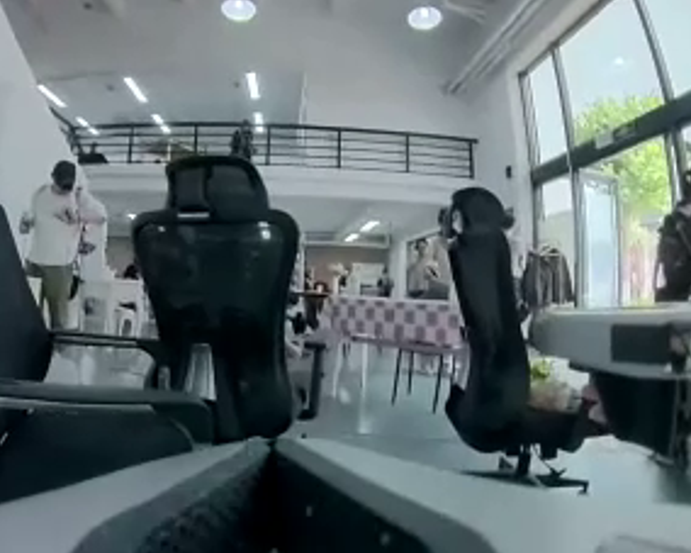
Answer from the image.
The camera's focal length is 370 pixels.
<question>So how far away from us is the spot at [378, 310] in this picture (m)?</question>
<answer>~2.3 meters.</answer>
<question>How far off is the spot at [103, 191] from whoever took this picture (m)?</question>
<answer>~5.1 meters.</answer>
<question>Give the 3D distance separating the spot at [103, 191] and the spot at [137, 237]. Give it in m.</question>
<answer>~5.5 meters.</answer>
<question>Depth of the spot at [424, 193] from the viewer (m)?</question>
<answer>~6.1 meters.</answer>
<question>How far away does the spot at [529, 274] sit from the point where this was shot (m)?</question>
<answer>~4.8 meters.</answer>
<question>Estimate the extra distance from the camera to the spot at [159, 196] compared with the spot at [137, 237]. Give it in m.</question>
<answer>~4.5 meters.</answer>
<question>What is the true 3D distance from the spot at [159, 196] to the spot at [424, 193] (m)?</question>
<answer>~4.4 meters.</answer>
